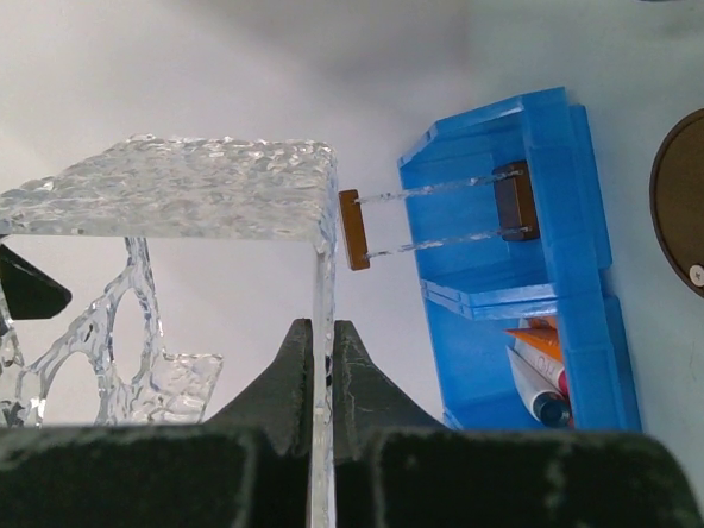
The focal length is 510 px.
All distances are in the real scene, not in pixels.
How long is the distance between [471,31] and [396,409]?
0.620 meters

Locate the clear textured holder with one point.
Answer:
(183, 190)

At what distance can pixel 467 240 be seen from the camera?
0.604 meters

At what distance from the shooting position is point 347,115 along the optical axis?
65.3 centimetres

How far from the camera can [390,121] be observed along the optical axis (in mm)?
664

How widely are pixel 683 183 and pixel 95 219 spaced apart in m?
0.290

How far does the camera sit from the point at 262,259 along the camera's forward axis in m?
0.723

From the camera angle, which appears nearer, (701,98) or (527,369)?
(701,98)

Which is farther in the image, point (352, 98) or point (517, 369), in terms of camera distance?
point (352, 98)

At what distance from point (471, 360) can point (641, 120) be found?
1.153 feet

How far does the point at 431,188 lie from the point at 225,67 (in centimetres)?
28.8

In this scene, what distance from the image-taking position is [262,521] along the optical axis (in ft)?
0.133

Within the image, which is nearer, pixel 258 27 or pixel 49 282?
pixel 49 282

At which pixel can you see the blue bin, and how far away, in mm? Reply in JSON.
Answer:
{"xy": [552, 143], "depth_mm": 386}

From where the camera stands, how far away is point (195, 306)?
0.740m

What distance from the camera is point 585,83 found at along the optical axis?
0.395 meters

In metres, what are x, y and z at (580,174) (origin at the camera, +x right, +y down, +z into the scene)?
(0.172, -0.068, 0.389)

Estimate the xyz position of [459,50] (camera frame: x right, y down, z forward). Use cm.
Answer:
(13.3, -26.5, 63.7)

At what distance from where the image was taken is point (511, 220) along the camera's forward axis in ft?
1.801
